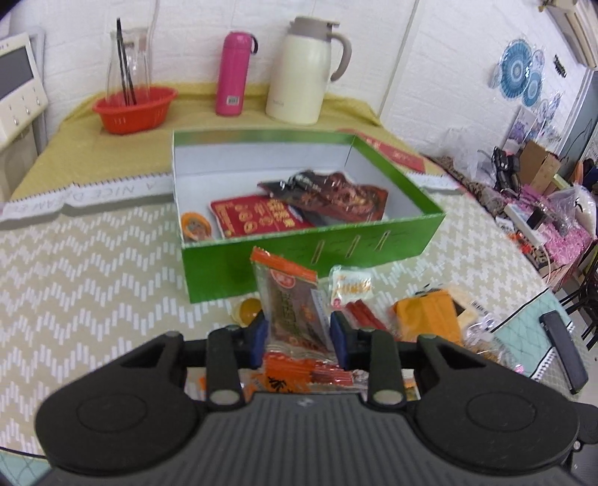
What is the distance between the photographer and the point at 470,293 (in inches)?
12.05

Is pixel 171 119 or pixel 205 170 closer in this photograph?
pixel 205 170

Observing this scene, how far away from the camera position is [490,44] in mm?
665

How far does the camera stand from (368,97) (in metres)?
0.728

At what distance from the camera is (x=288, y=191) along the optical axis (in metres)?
0.326

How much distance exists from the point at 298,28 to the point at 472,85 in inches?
29.54

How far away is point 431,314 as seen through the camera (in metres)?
0.237

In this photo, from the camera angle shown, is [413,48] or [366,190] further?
[413,48]

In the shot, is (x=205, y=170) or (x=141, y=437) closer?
(x=141, y=437)

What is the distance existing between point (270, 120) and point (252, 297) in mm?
494

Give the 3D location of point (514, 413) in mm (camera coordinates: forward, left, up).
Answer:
(44, -49, -39)

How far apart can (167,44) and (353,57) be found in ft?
1.565

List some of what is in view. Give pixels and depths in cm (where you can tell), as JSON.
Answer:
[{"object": "green box", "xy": [310, 243], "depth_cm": 22.2}, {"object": "red packet", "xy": [258, 217], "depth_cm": 29.4}, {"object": "red basket", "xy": [135, 108], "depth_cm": 36.7}, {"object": "yellow jelly cup", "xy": [249, 308]}, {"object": "cream jug", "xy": [307, 75], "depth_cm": 51.8}, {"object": "pink bottle", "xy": [234, 75], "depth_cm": 49.7}]

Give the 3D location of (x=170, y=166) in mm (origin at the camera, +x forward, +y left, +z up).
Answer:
(358, 200, 119)

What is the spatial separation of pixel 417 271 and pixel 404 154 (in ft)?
1.285

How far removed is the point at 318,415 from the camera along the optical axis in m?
0.055

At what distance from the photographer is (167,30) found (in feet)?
1.344

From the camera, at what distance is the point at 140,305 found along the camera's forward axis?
0.203m
